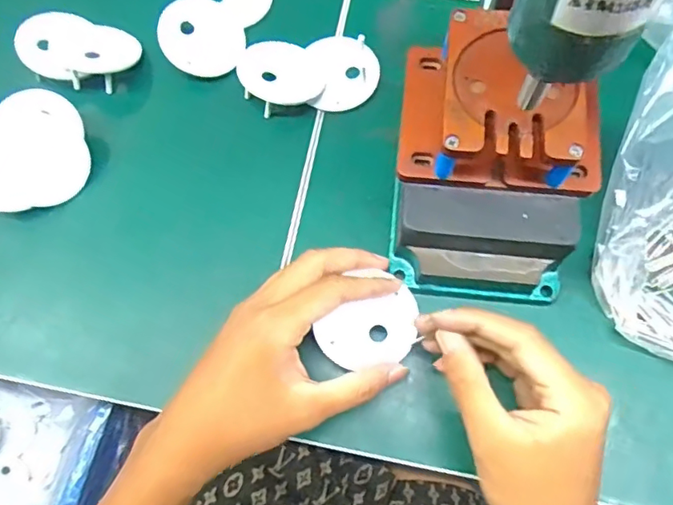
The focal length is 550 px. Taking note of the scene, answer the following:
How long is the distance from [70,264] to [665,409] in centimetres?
38.7

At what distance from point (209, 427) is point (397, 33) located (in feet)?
1.009

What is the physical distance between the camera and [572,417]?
0.255 m

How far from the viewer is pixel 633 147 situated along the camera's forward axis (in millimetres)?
337

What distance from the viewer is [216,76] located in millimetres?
417

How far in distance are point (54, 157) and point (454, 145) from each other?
0.901 ft

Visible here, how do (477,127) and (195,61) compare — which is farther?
(195,61)

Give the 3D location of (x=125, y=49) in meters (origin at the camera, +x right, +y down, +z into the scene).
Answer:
(-0.160, -0.154, 0.412)

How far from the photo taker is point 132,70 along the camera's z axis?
16.25 inches

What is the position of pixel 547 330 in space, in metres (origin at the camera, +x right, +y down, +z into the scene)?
(0.132, 0.049, 0.344)

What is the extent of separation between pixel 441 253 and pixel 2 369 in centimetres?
29.4

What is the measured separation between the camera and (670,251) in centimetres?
35.5

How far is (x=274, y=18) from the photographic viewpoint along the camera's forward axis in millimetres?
424

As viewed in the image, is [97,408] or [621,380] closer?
[621,380]

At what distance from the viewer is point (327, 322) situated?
330mm

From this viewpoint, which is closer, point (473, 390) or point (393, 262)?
point (473, 390)

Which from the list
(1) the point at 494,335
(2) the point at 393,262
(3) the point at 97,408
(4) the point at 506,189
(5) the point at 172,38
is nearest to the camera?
(1) the point at 494,335

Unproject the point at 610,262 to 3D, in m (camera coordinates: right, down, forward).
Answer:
(0.172, 0.006, 0.344)

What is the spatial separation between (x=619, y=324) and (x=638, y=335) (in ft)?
0.041

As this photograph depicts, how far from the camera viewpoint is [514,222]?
311 millimetres

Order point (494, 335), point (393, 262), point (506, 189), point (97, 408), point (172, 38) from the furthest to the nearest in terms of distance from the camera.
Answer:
1. point (97, 408)
2. point (172, 38)
3. point (393, 262)
4. point (506, 189)
5. point (494, 335)

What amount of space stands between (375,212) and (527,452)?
19.0 cm

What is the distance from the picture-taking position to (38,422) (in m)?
0.726
